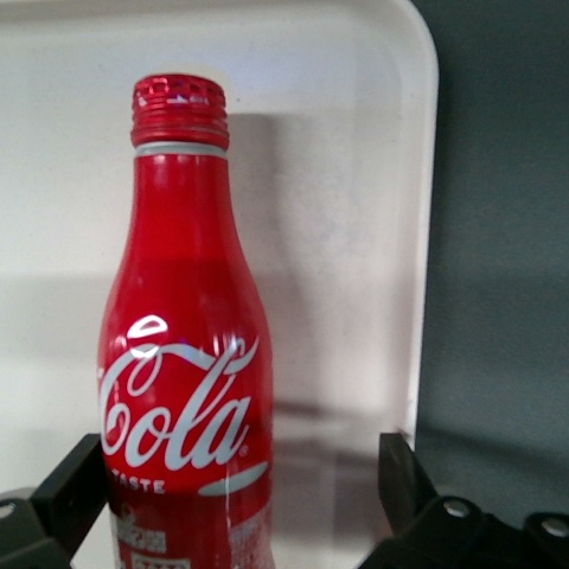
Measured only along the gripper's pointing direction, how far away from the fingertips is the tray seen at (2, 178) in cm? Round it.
Approximately 4 cm
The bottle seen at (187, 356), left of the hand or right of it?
Left
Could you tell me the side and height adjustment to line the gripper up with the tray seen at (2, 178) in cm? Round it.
Left by 10 cm, then up by 9 cm
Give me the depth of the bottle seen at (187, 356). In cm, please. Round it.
Approximately 12 cm
